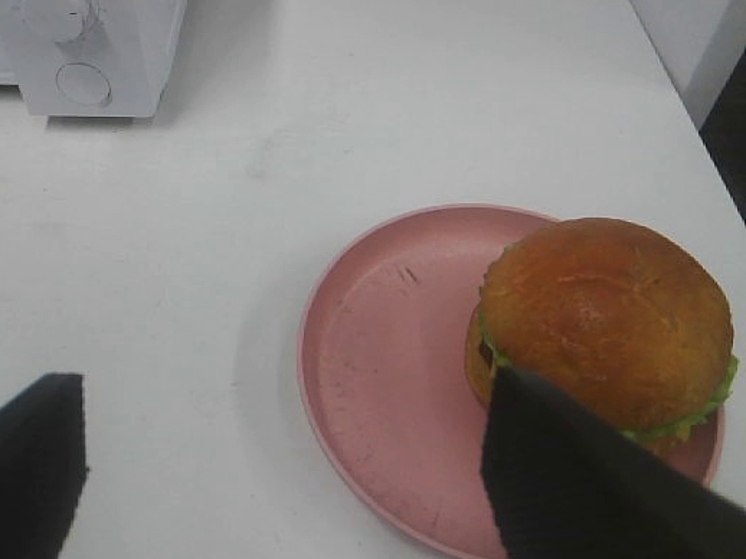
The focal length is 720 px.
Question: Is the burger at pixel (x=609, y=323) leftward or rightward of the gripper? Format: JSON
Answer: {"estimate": "right"}

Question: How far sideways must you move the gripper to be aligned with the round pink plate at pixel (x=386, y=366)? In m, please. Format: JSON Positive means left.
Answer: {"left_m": -0.061}

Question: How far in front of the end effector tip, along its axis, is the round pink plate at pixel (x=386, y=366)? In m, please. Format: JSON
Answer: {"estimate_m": 0.241}

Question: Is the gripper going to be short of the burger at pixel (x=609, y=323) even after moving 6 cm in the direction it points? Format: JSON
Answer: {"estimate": true}

